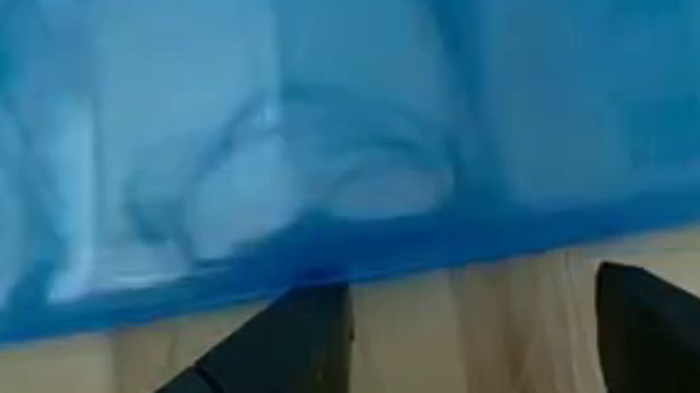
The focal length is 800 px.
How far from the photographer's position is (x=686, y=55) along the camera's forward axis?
0.113 metres

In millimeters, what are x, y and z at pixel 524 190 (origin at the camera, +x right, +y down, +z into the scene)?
(24, -1, 110)

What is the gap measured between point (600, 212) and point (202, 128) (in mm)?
56

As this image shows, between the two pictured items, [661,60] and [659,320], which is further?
[661,60]

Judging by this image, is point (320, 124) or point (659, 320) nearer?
point (659, 320)

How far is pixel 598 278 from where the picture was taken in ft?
0.345

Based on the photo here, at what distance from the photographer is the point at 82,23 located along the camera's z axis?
112mm

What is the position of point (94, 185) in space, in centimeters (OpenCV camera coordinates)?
(-3.4, -0.2, 10.9)

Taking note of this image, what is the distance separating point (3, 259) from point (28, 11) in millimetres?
34

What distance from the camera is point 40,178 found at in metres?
0.109

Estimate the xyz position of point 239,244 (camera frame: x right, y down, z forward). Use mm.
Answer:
(-15, 6, 108)

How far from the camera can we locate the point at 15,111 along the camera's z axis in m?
0.110

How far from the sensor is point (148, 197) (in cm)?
10.9

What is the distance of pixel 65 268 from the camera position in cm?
10.7

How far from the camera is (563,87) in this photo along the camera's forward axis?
0.368 feet

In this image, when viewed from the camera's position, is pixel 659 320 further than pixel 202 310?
No

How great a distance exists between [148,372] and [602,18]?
80mm

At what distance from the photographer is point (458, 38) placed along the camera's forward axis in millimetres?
113

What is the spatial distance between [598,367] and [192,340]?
0.054 m
